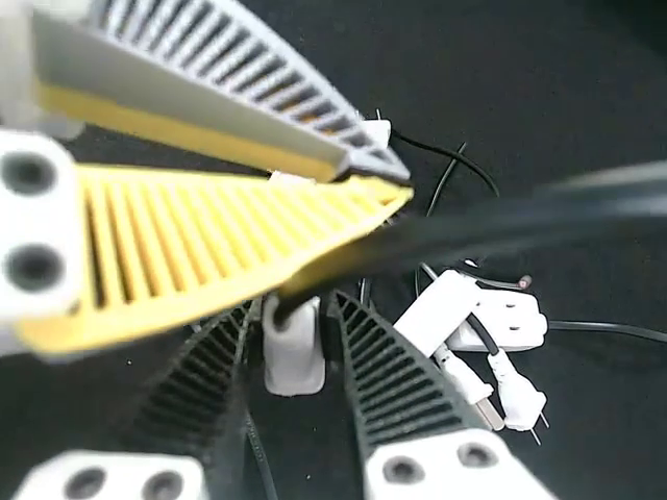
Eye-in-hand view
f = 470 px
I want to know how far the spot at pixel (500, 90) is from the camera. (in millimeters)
330 mm

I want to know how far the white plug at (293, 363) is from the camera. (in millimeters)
120 mm

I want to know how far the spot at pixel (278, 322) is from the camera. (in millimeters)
115 mm

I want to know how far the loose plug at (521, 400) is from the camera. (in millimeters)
230 mm

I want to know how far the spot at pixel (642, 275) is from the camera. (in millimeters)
296 mm

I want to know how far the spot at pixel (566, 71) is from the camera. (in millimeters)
353 mm

